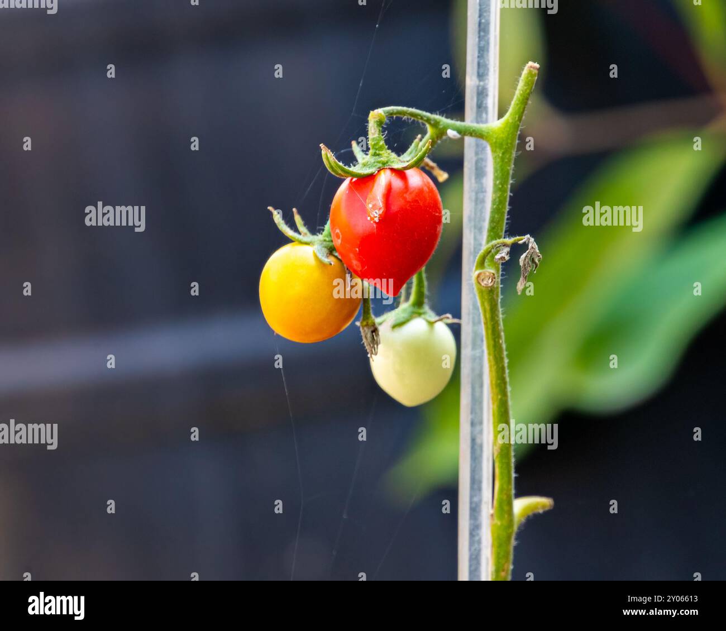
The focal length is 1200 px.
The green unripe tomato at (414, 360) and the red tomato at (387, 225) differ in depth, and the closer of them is the red tomato.
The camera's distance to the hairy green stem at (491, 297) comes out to 251 mm.
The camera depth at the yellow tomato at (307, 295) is 253 mm.
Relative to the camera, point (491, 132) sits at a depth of 248 mm.
